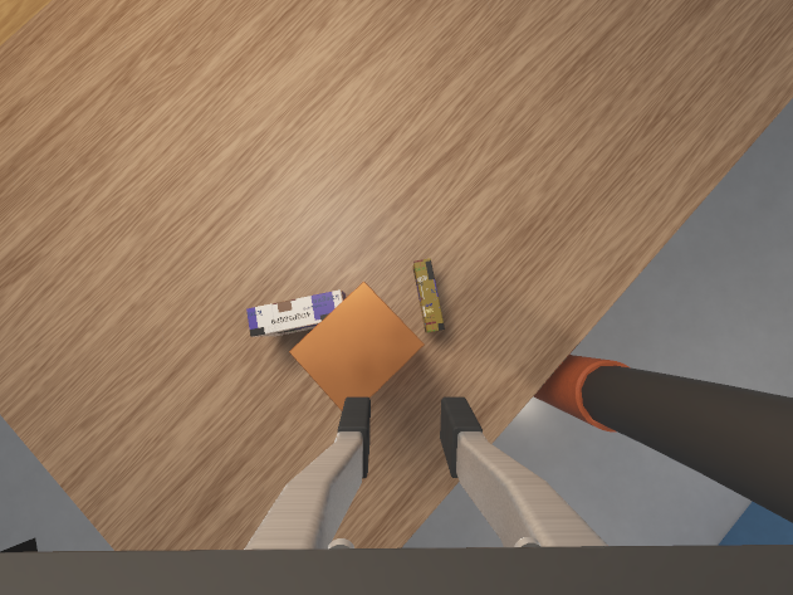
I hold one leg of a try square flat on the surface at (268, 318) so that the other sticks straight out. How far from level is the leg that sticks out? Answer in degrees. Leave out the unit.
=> 90
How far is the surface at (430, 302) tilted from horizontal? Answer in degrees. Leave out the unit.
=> 1
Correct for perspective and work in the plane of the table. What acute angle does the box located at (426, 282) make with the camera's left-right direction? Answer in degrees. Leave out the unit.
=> 80
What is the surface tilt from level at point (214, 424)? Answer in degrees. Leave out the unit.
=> 0
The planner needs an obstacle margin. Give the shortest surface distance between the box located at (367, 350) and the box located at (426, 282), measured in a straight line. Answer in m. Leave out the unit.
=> 0.017
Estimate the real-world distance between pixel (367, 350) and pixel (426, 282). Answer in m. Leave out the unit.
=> 0.175
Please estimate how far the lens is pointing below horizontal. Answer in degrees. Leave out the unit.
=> 84
